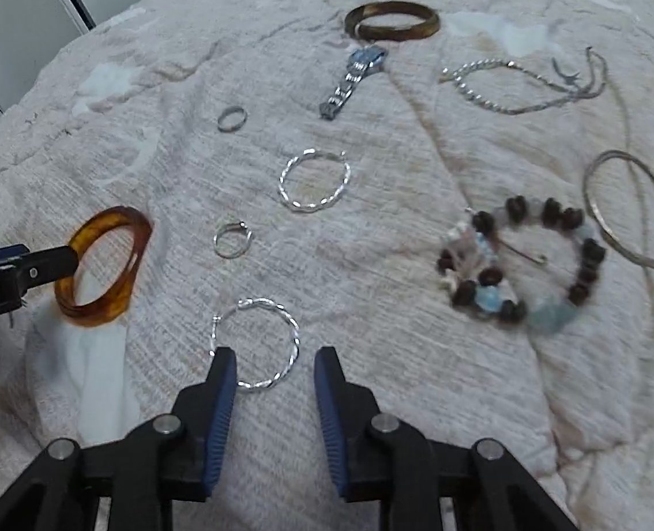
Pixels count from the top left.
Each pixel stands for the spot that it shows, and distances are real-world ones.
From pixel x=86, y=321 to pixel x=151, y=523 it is 0.14m.
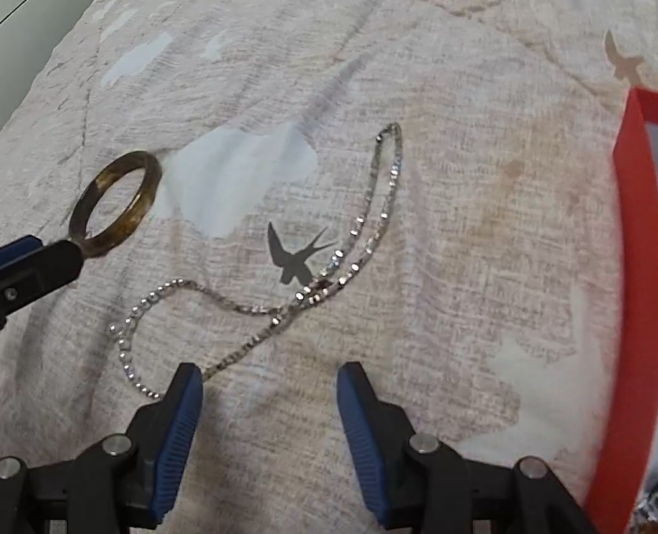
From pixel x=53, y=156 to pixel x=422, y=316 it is 0.34m.
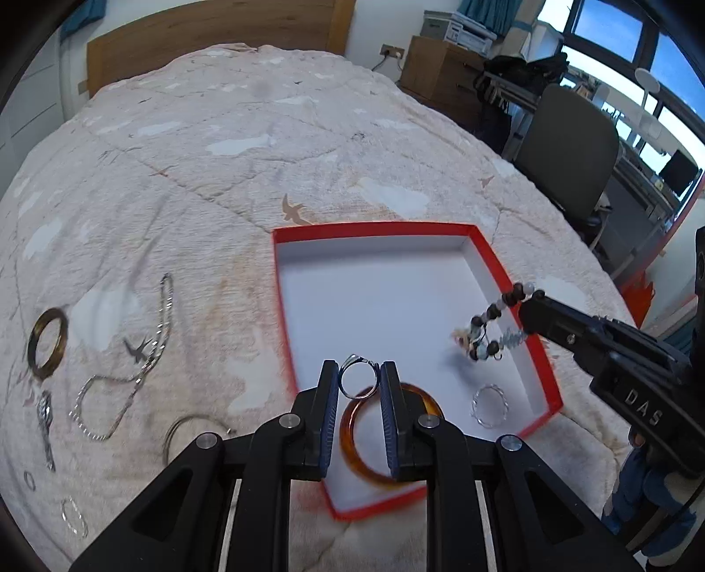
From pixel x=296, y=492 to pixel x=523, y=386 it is 0.21m.
